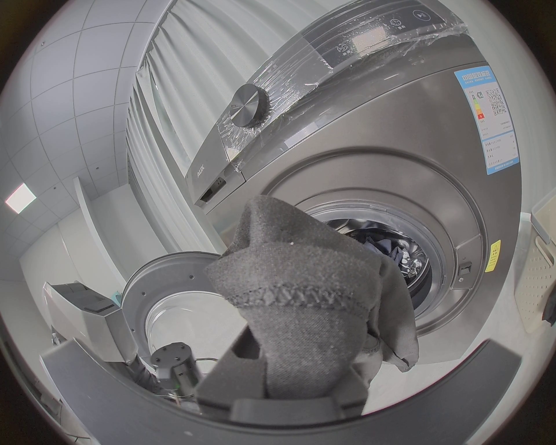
Input: Can you measure the point at 232,131 to the point at 286,89?
Options: 11 centimeters | 21 centimeters
Output: 11 centimeters
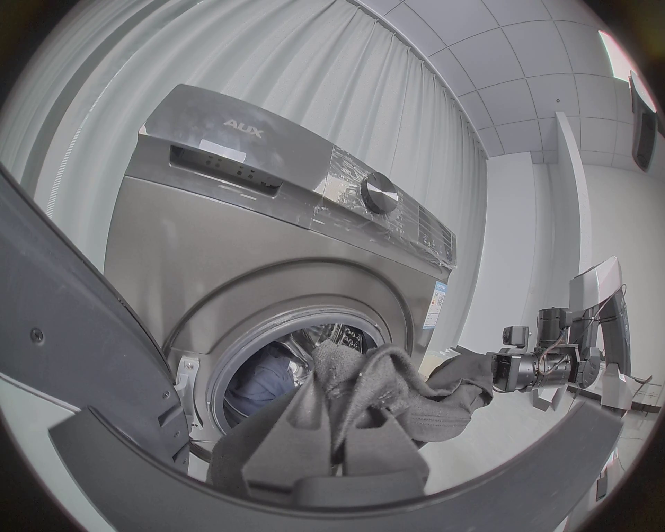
Input: Can you measure the point at 380,123 to the point at 246,242?
Options: 120 centimeters | 265 centimeters | 81 centimeters | 179 centimeters
Output: 120 centimeters
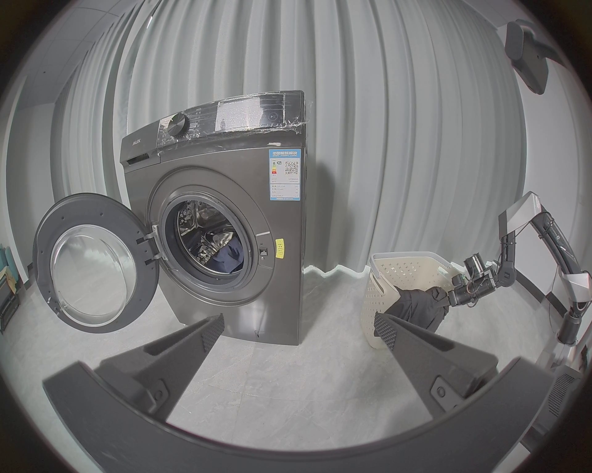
Input: Can you measure the point at 163,150 to the point at 437,245?
Options: 81 centimeters | 155 centimeters
Output: 155 centimeters
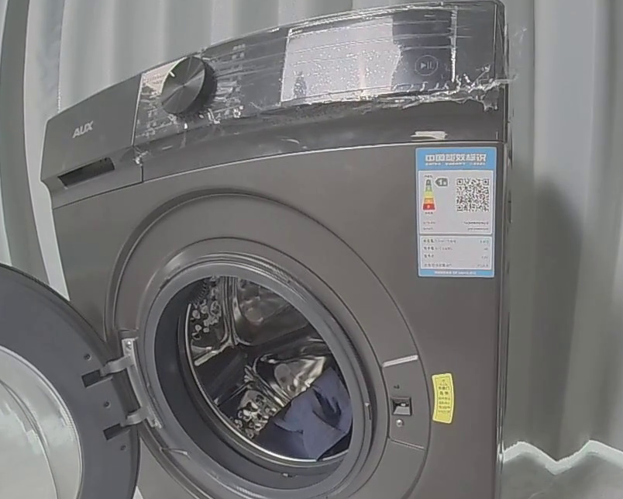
Input: Can you measure the point at 431,163 to the point at 493,467?
Options: 31 centimeters | 18 centimeters | 54 centimeters | 94 centimeters
Output: 31 centimeters
